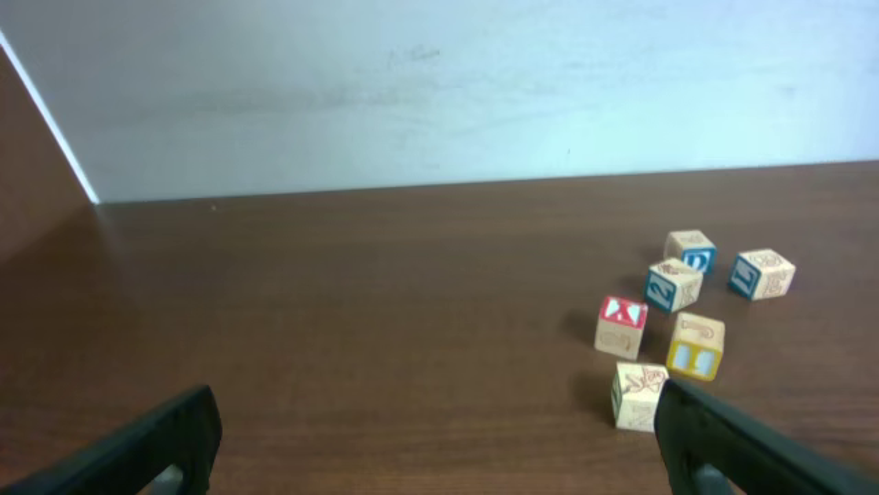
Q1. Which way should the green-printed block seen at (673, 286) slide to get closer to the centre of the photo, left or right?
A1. Left.

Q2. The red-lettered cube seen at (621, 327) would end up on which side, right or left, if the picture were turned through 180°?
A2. Left.

